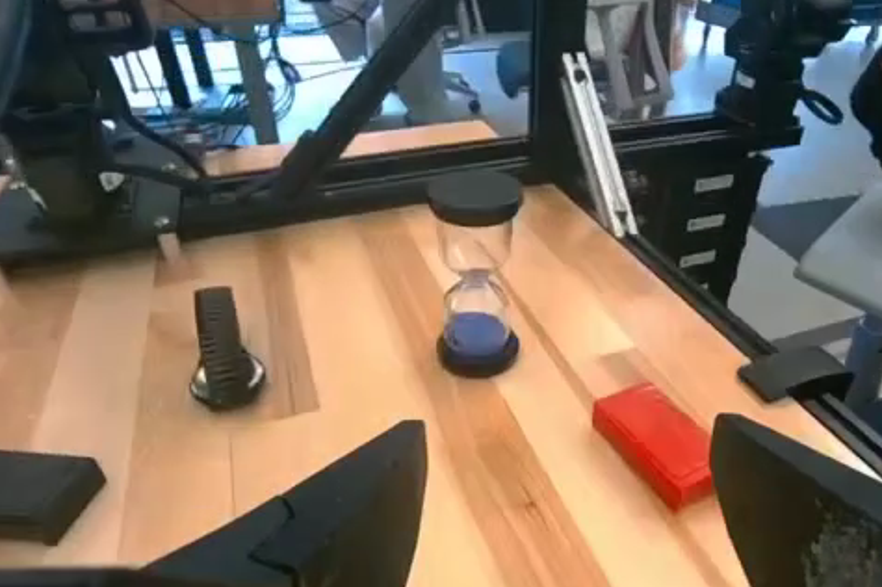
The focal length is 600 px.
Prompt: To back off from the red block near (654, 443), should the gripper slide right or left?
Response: left

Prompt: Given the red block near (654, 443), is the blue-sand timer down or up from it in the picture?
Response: up

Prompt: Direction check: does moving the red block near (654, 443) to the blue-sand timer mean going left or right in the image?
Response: left

